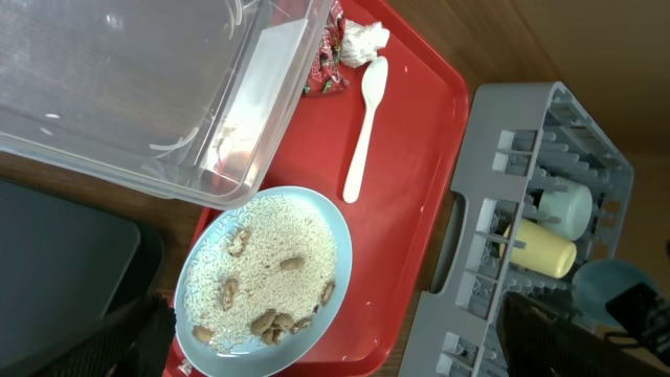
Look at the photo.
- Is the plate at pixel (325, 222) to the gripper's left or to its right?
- The answer is left.
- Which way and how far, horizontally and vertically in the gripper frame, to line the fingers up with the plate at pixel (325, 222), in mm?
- Go 10 mm left and 115 mm down.
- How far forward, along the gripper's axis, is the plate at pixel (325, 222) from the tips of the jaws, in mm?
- Estimated 233 mm.
